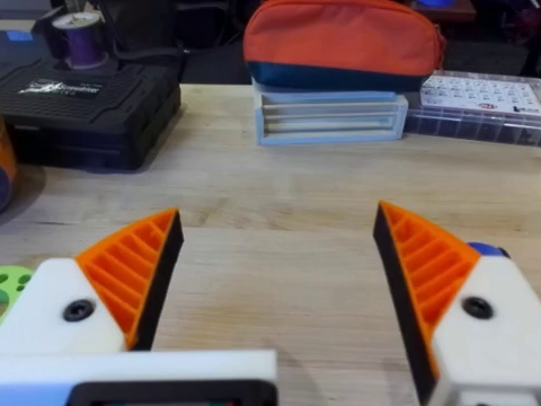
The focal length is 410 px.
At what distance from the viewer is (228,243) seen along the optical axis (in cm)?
38.9

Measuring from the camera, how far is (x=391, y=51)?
0.475 meters

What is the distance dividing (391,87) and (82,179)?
376mm

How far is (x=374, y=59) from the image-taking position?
0.479 meters

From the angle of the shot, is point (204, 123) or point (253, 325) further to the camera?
point (204, 123)

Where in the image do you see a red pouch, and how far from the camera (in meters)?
(346,40), 0.474 meters

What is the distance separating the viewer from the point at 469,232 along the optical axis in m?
0.397

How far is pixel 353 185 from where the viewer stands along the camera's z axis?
1.478ft

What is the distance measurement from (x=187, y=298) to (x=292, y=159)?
216 millimetres

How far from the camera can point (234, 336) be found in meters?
0.317

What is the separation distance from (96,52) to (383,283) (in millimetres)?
3095

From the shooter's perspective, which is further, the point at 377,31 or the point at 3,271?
the point at 377,31

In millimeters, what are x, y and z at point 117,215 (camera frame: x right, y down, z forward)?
(-154, 13, 418)

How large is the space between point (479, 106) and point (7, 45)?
3.304 meters

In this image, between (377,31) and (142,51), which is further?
(142,51)

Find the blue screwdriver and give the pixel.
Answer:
(487,250)

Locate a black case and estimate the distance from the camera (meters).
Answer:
(91, 95), 0.486 meters

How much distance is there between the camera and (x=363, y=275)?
0.359 meters

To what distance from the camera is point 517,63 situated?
260.8 cm

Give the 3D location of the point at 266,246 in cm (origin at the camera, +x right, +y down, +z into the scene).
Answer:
(-0.4, 4.0, 38.6)
